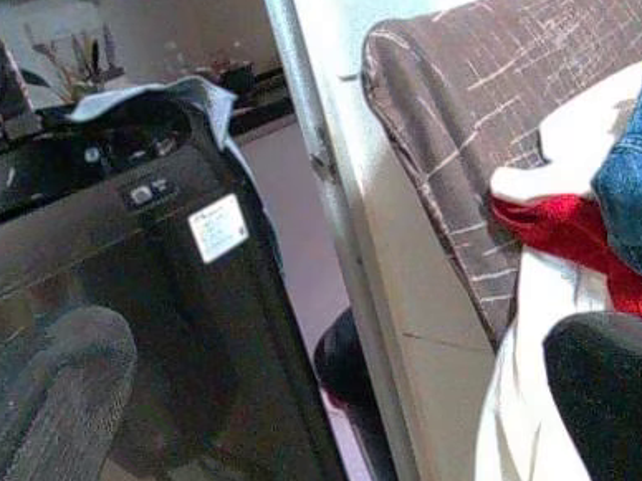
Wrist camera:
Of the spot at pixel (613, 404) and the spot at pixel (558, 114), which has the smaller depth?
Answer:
the spot at pixel (613, 404)
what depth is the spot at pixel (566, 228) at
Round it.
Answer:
39 centimetres
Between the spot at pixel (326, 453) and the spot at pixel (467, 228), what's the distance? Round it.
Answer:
44 centimetres
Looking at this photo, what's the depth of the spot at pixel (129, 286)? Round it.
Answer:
59 centimetres
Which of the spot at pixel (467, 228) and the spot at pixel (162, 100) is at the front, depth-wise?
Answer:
the spot at pixel (467, 228)
